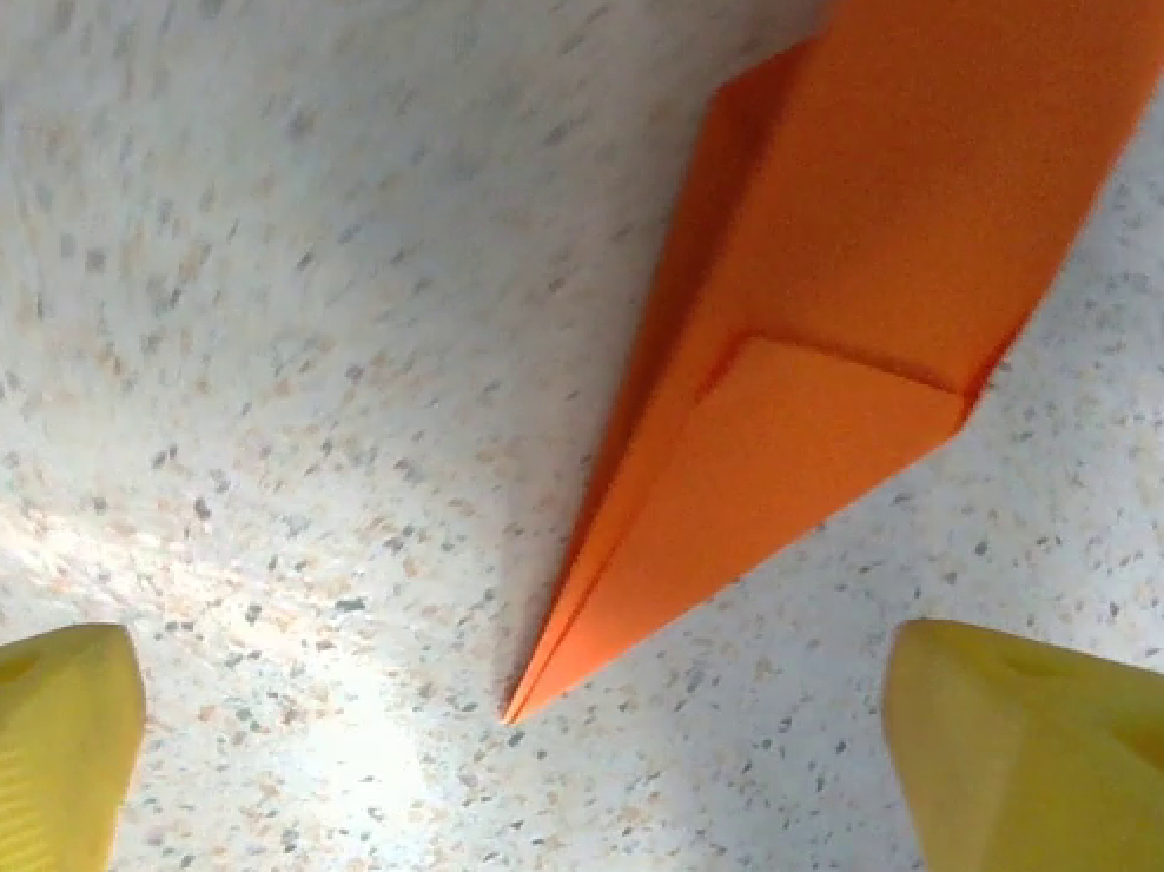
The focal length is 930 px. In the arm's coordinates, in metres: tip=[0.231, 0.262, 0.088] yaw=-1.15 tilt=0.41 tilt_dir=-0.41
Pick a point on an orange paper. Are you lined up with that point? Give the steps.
Orange paper: pixel (889, 189)
Spot straight below the gripper: (372, 437)
Error right in the image ≈ 0.093 m
Error up in the image ≈ 0.045 m
Image right, in the arm's axes = (cos(yaw), sin(yaw)) = (cos(-1.15), sin(-1.15)) = (0.408, -0.913)
Image up, in the arm's axes = (-sin(yaw), cos(yaw)) = (0.913, 0.408)
Move = error right × image right + error up × image up = 0.093 × (0.408, -0.913) + 0.045 × (0.913, 0.408) = (0.079, -0.067) m
Target = tip + move = (0.231, 0.262) + (0.079, -0.067) = (0.310, 0.195) m
Distance to move = √(0.079² + (-0.067)²) = 0.104 m
Lined up (within 0.02 m)? 0.104 ≥ 0.02, so no
